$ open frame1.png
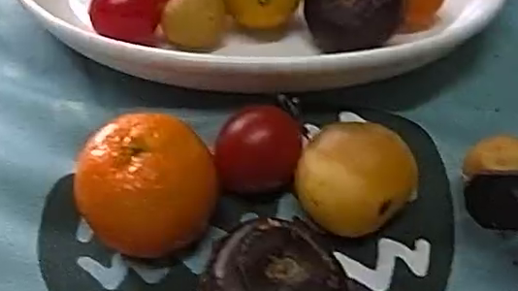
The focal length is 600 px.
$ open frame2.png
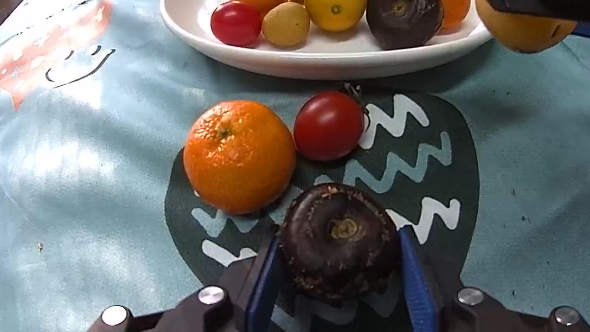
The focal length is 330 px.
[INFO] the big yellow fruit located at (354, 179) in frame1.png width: 39 millimeters
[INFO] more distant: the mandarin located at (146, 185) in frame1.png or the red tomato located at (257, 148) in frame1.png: The red tomato
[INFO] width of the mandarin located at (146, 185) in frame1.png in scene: 44 millimeters
